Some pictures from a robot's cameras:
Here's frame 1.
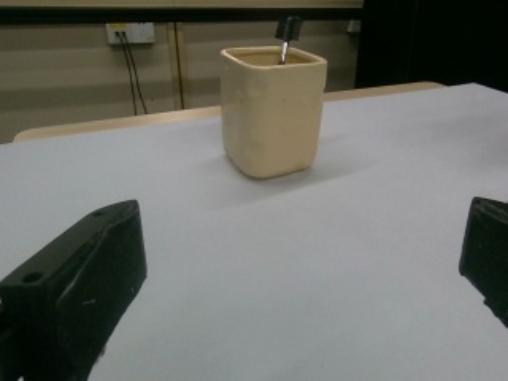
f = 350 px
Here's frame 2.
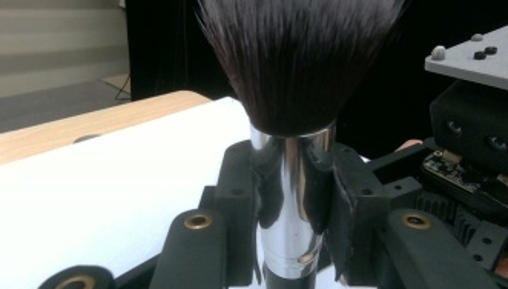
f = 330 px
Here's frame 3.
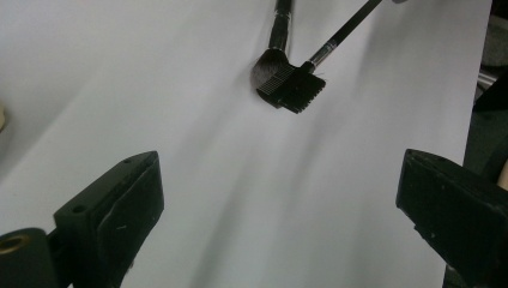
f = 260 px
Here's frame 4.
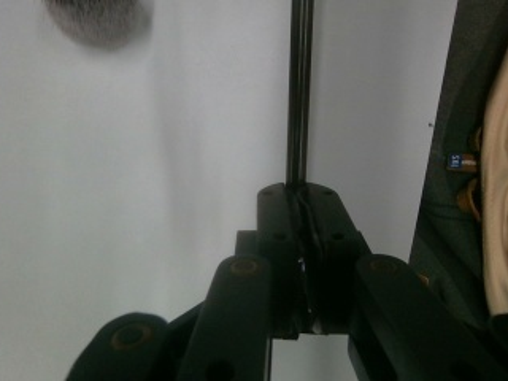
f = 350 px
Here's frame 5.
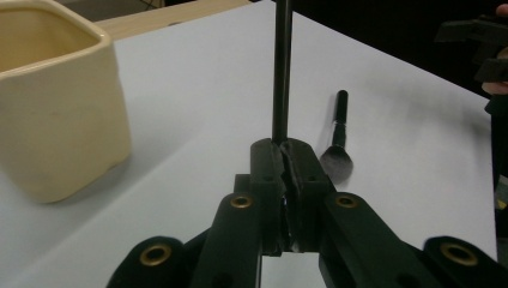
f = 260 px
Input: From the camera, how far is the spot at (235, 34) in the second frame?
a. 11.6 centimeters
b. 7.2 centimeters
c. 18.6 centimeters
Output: b.
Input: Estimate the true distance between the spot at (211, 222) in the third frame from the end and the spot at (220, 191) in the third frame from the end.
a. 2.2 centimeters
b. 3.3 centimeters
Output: a.
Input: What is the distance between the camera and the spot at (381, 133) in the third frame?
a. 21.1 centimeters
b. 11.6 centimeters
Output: a.
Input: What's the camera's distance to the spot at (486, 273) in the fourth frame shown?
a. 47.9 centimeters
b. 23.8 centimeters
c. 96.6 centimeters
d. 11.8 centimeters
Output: b.
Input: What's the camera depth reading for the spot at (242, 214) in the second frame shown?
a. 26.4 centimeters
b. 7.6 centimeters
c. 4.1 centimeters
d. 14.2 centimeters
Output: b.
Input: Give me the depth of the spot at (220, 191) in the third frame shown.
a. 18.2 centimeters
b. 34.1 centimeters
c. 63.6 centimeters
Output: a.
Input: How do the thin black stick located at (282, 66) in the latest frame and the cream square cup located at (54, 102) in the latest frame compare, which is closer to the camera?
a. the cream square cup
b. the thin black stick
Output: b.
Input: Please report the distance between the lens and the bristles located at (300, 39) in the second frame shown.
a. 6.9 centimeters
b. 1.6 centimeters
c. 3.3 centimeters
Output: a.
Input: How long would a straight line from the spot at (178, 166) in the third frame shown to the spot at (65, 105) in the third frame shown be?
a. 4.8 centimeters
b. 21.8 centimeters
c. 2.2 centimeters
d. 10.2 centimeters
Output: d.
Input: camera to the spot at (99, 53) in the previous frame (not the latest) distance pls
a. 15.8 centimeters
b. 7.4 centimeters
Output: a.
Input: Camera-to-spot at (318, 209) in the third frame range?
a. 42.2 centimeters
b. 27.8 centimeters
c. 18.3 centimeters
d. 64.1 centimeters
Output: c.
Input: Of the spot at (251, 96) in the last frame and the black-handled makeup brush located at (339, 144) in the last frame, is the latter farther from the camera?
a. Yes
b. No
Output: b.
